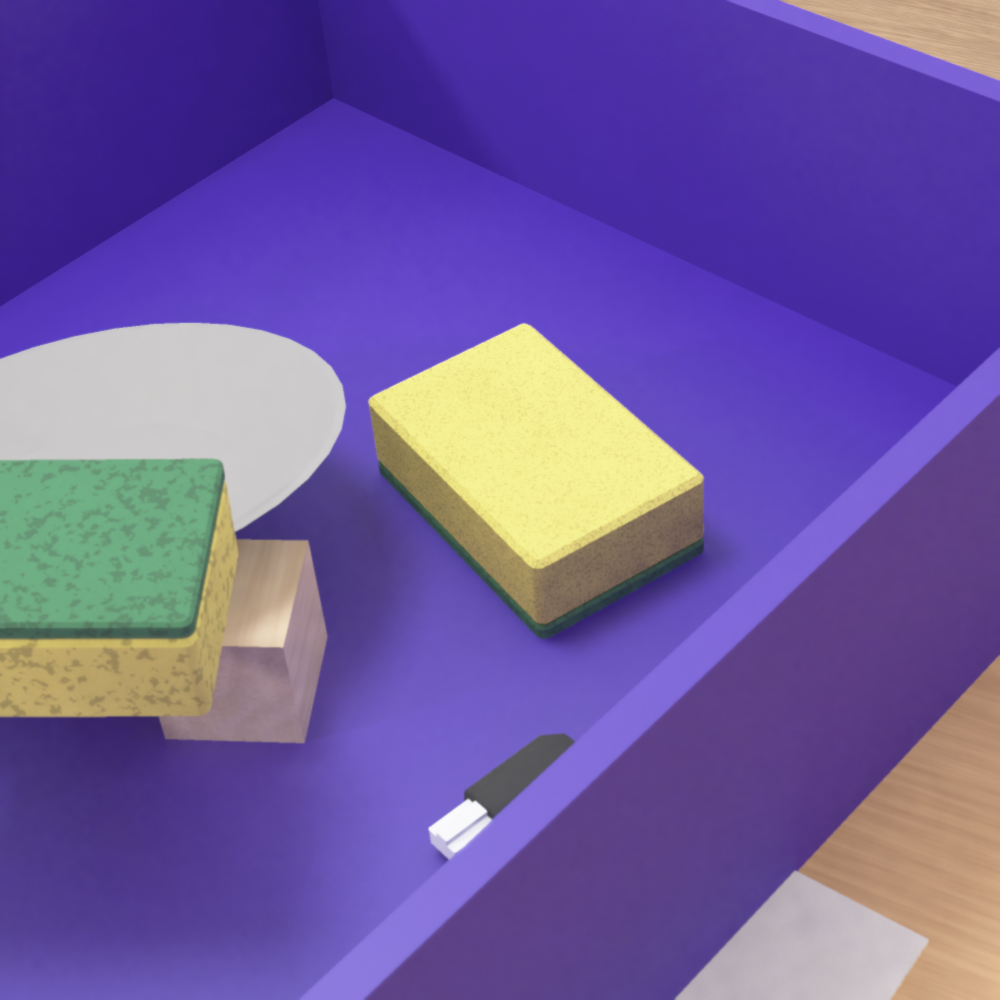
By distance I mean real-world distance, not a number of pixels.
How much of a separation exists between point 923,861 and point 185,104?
428mm

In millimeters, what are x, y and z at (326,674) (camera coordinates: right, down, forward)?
(-54, 54, 618)

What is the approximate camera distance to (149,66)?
77.1 cm

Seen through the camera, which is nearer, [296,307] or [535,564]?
[535,564]

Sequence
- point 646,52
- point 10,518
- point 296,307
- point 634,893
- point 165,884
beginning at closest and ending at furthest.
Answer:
point 634,893 → point 10,518 → point 165,884 → point 646,52 → point 296,307

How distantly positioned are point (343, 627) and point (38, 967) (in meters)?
0.144

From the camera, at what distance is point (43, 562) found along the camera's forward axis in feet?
1.641

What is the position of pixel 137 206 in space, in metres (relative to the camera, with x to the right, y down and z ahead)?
(-0.145, -0.118, 0.798)

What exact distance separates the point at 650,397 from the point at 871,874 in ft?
0.687

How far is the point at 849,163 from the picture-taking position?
0.668 metres

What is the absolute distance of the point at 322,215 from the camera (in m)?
0.795

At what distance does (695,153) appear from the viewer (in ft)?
2.355

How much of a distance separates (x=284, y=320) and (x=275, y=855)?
24.6 centimetres

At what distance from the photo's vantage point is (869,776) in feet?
1.858

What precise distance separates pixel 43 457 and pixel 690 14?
0.264 meters

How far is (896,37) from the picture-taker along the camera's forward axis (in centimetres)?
227.4

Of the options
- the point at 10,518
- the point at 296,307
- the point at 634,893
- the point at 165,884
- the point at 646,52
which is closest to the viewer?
the point at 634,893

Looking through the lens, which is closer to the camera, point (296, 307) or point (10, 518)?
point (10, 518)

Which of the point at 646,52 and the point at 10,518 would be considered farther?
the point at 646,52

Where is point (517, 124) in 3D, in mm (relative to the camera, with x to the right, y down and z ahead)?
(7, -147, 779)

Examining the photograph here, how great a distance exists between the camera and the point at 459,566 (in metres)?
0.647

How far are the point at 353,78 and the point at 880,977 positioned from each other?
46.4 cm

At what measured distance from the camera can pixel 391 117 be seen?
83.5 cm
